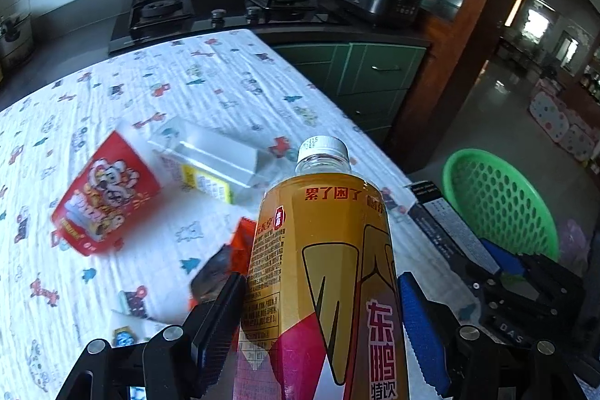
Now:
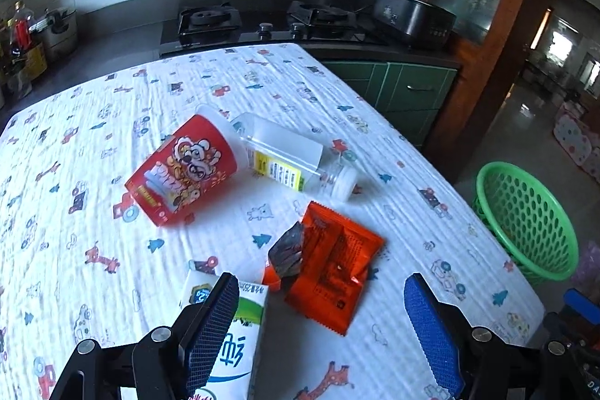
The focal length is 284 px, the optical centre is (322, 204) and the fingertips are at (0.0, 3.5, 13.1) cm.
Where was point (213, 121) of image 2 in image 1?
[128, 138]
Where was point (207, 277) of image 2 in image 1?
[127, 318]
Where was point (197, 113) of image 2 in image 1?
[115, 129]
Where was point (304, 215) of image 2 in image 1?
[234, 233]
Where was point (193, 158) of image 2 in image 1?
[108, 183]
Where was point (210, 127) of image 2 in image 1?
[124, 146]
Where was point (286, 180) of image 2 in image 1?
[215, 193]
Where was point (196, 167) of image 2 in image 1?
[113, 192]
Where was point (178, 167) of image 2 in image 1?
[95, 194]
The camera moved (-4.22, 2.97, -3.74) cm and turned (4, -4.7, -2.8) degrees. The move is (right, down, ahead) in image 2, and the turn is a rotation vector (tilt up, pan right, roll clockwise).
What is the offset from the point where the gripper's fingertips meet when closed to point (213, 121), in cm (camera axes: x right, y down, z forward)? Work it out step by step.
Same point in image 1: (128, 138)
Lens distortion: too large to triangulate
Depth ≈ 24.9 cm
Right of the camera ≈ -10.4 cm
Down from the camera ≈ -7.9 cm
From the fingertips = (right, down, depth) − fingertips = (-10.4, -7.9, 24.9) − (0.0, 3.5, 13.1) = (-10.4, -11.4, 11.8) cm
Would the fingertips close on that exact spot? no
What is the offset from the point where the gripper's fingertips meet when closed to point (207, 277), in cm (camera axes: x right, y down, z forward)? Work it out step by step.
Same point in image 1: (127, 318)
Lens distortion: too large to triangulate
Depth ≈ 19.2 cm
Right of the camera ≈ -8.4 cm
Down from the camera ≈ 5.4 cm
From the fingertips = (right, down, depth) − fingertips = (-8.4, 5.4, 19.2) − (0.0, 3.5, 13.1) = (-8.4, 1.9, 6.1) cm
Would the fingertips close on that exact spot? no
